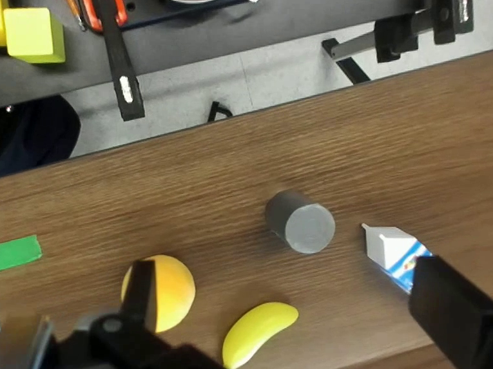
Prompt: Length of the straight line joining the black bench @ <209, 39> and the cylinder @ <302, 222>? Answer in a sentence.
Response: They're about 0.173 m apart.

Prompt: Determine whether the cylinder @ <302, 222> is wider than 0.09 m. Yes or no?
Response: no

